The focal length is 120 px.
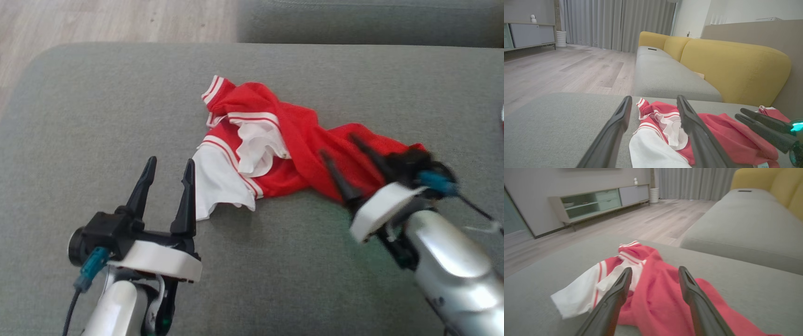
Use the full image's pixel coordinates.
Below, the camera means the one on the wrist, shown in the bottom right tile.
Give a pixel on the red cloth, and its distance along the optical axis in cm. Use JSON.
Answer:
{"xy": [653, 294], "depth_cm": 15.1}

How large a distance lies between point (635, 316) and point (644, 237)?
1.27 metres

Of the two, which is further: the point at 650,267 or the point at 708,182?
the point at 708,182

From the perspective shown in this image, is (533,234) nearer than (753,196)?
No

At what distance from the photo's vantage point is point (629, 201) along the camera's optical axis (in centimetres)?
237.4

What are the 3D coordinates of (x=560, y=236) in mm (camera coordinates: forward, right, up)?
(1657, -1379, 375)

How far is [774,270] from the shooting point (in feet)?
0.84

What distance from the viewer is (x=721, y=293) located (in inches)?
8.07

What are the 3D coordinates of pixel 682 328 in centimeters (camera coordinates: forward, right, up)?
(11.7, 3.0, -6.8)

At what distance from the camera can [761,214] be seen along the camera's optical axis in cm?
61.9

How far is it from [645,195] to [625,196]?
657mm

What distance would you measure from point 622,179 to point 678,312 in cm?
307.6

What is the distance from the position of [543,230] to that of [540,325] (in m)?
2.11

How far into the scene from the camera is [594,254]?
0.38 m

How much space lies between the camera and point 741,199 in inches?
39.19

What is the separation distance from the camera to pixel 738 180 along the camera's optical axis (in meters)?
2.00

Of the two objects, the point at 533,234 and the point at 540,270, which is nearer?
the point at 540,270

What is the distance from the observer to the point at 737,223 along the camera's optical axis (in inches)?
20.79
